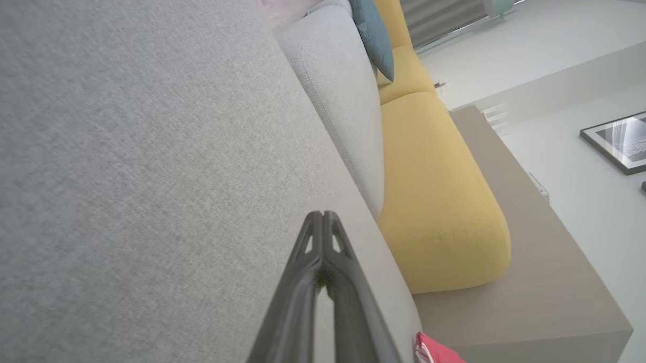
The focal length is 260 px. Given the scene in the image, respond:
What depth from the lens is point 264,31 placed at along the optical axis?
353 mm

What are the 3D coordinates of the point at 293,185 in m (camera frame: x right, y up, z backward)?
(-0.031, -0.004, -0.272)

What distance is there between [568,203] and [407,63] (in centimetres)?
142.6

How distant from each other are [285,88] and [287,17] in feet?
4.881

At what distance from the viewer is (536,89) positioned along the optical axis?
1705 millimetres

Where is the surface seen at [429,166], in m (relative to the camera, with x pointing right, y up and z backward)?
(0.401, 0.056, -0.990)

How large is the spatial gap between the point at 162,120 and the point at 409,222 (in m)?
0.773

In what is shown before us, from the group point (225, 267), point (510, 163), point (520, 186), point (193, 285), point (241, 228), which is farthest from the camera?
point (510, 163)

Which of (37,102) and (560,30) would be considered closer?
(37,102)

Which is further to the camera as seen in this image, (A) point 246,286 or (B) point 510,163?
(B) point 510,163

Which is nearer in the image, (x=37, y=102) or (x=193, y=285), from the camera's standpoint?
(x=37, y=102)

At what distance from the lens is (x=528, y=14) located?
2649 millimetres

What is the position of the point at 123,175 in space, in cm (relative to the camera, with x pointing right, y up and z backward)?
(-10.4, 0.3, -13.3)

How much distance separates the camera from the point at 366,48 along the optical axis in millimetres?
1586

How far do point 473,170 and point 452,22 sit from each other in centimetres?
314.9

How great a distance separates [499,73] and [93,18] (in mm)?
2416

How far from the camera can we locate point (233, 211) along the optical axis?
191 millimetres

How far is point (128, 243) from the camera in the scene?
127 millimetres

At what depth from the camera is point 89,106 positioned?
0.128m

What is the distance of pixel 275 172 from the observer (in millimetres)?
251

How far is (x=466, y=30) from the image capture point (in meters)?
3.136

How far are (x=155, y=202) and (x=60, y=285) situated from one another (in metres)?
0.056

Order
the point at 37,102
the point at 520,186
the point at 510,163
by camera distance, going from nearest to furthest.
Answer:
the point at 37,102 → the point at 520,186 → the point at 510,163
